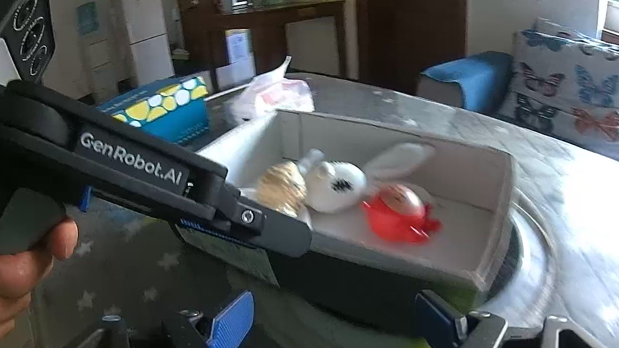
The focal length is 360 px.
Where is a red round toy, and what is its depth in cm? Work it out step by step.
Location: (396, 213)
Opposite edges: (376, 193), (424, 241)
Size in pixels = √((424 - 376)² + (241 - 193)²) = 68 px
True size ≈ 5.8 cm
Depth = focal length × true size / size in pixels = 360 × 5.8 / 68 = 30.7 cm
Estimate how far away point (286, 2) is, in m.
2.520
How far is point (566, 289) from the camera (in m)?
0.254
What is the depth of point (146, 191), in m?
0.095
